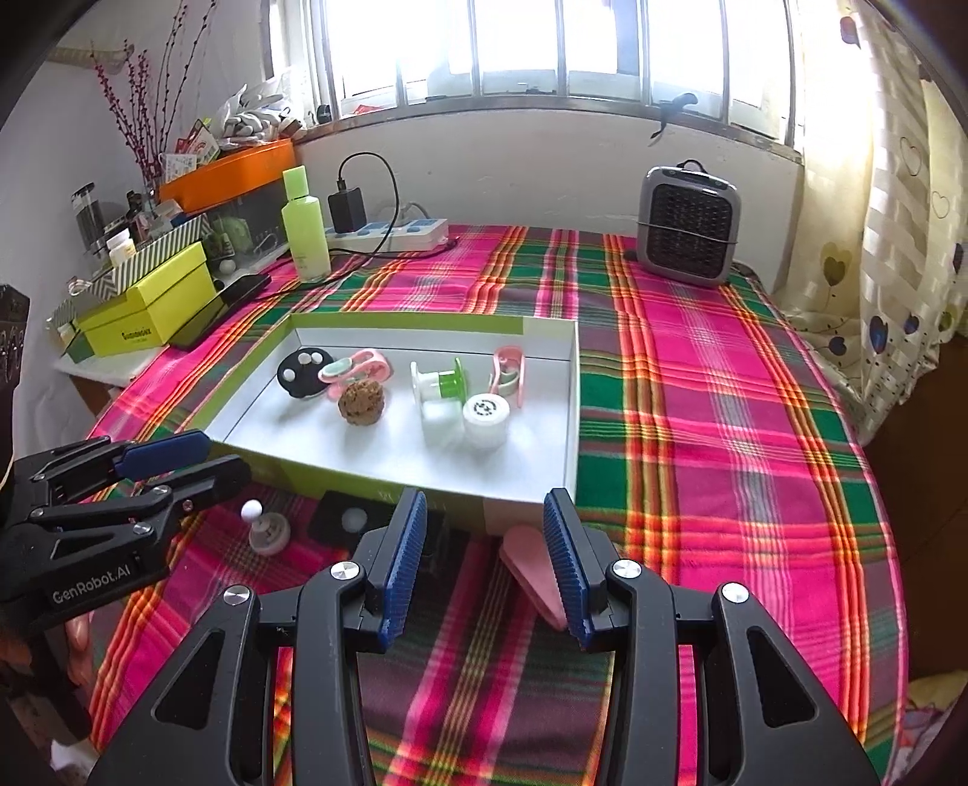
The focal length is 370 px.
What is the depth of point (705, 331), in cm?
29.7
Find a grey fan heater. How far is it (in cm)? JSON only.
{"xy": [687, 208], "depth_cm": 31.1}
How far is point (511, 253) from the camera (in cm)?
44.0
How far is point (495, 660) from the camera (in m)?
0.130
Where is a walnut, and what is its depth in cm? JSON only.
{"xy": [361, 402], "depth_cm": 21.7}
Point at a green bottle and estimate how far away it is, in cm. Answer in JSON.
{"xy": [304, 214], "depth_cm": 37.0}
